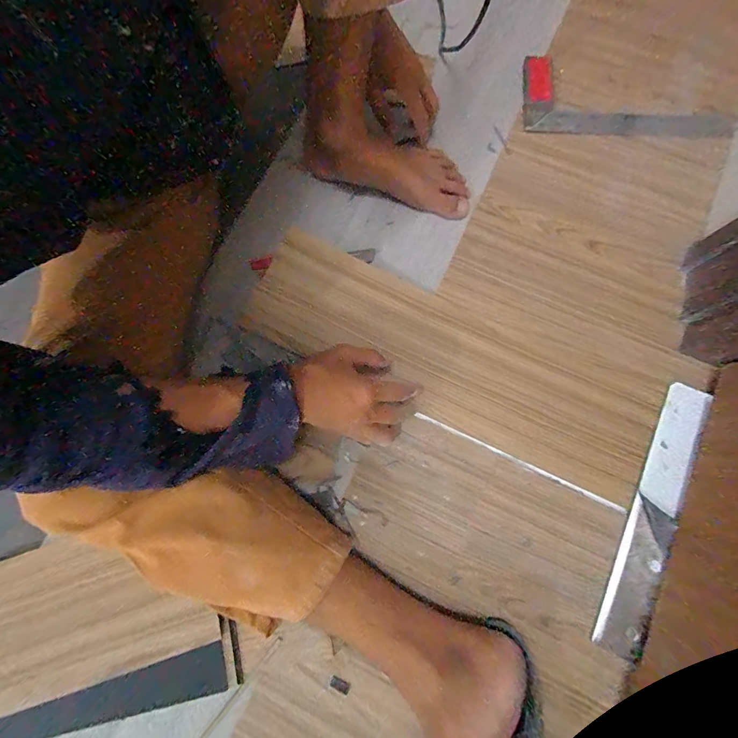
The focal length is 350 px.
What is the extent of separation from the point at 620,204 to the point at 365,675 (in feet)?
2.319

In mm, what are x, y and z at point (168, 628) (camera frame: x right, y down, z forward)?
(-217, 281, 384)

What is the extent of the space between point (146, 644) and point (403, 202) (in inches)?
24.87

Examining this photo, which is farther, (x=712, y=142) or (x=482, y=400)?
(x=712, y=142)

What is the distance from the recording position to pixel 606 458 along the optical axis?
0.445 meters

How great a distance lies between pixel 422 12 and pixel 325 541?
2.627ft

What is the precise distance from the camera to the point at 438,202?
0.514 metres

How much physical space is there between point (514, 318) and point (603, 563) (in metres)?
0.313

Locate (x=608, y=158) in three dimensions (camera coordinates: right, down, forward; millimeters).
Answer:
(370, -326, 548)

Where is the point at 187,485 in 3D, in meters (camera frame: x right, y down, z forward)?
(-0.180, 0.116, 0.353)

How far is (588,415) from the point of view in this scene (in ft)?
1.507

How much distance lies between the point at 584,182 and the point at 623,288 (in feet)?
0.578

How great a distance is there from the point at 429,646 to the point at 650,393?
0.405 m

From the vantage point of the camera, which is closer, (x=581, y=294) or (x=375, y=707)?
(x=375, y=707)

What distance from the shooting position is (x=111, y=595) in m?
0.412

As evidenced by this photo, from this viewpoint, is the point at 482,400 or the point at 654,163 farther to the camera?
the point at 654,163

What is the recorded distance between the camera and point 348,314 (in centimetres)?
47.9

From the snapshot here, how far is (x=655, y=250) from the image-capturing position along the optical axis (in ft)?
1.659

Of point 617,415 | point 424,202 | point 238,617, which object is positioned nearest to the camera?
point 238,617

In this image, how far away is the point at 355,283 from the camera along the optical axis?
0.491 m

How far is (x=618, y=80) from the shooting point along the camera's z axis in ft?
1.980

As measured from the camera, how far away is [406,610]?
37.1 cm

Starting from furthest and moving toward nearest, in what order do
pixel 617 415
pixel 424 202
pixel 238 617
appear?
pixel 424 202, pixel 617 415, pixel 238 617
